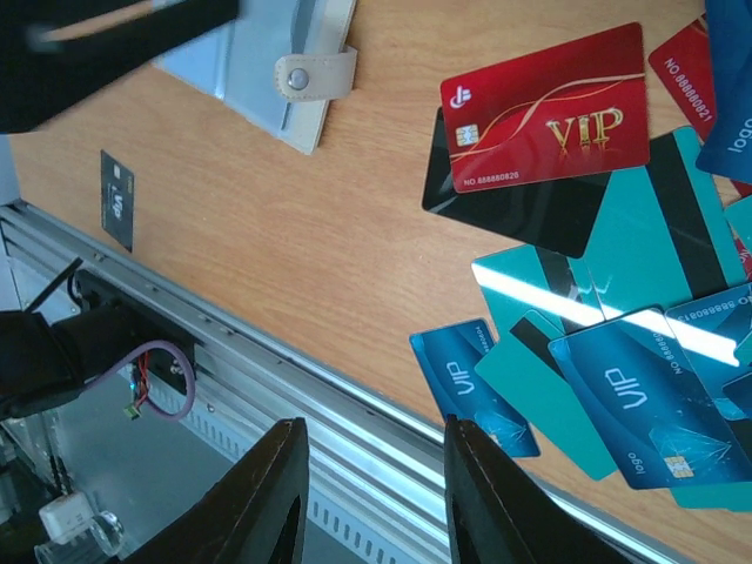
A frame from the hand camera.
The red VIP credit card at pixel (557, 112): how wide? [cm] Answer: 5.3 centimeters
How long is the red VIP credit card at pixel (557, 112), as best you can tell? [cm] Answer: 8.4 centimeters
How far does the camera sit from the black card at pixel (549, 214)? [cm] Answer: 21.1 centimeters
